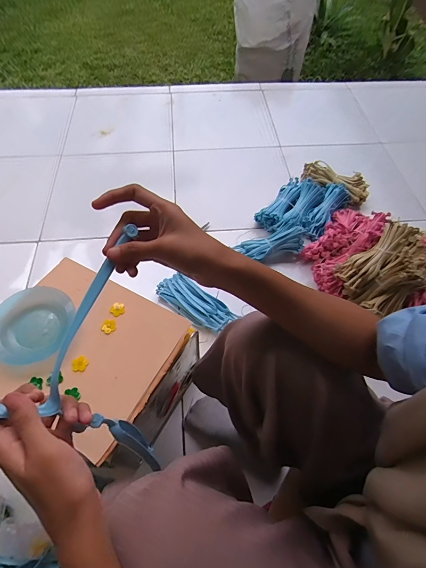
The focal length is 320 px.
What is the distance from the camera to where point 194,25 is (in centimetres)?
204.3

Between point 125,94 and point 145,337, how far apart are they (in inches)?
44.38

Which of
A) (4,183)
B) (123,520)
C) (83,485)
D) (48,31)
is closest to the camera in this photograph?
(83,485)

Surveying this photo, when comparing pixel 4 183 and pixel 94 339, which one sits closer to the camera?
pixel 94 339

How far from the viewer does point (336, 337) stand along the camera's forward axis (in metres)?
0.340

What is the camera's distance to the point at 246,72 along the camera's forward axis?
158.1 cm

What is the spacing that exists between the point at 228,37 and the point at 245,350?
2.319 metres

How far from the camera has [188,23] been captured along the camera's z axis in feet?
6.752

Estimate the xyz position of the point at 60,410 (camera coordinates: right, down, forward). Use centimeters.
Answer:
(-12.4, 10.3, 25.9)

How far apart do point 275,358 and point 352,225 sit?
2.128 feet

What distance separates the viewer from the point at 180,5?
214.6 centimetres

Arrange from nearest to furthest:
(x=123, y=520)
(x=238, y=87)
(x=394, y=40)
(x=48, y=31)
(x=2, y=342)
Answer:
(x=123, y=520), (x=2, y=342), (x=238, y=87), (x=394, y=40), (x=48, y=31)

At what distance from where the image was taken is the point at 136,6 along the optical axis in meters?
2.154

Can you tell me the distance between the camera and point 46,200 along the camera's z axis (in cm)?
108.6

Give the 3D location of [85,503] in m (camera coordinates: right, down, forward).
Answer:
(-0.087, 0.149, 0.216)

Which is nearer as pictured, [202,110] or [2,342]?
[2,342]

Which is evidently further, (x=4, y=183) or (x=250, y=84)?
(x=250, y=84)

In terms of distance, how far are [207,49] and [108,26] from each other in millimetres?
677

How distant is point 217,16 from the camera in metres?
2.063

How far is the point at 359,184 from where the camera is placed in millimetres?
954

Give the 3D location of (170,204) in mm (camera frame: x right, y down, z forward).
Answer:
(-40, -75, 298)

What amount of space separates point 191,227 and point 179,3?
2626mm

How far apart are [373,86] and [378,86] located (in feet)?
0.102
